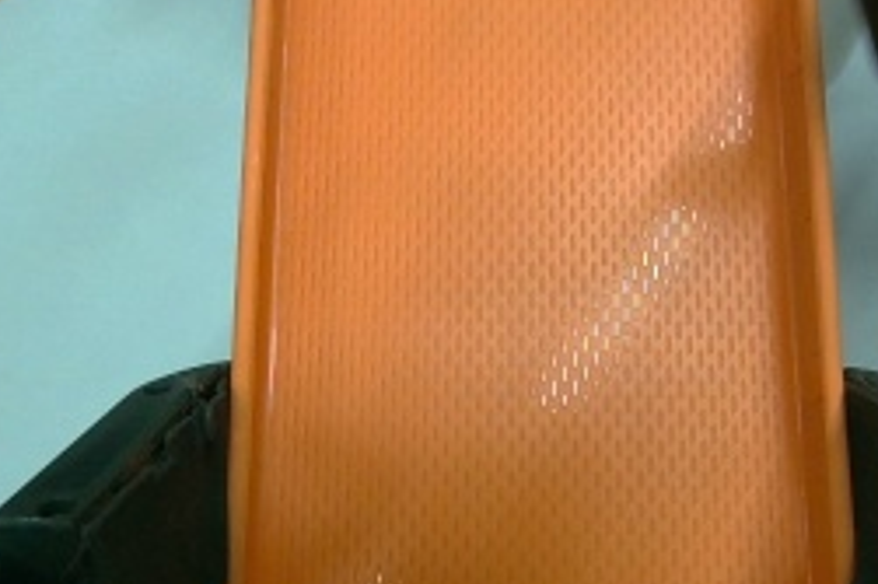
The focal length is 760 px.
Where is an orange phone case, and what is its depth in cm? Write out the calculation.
Position in the image: (540, 533)
Edges: (236, 344), (834, 344)
Size in pixels = 834 - 236 = 598 px
Real size ~ 6.9 cm
Depth = focal length * real size / size in pixels = 760 * 6.9 / 598 = 8.8 cm
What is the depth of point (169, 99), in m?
0.31
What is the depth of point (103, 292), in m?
0.27
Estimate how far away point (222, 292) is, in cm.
26.5
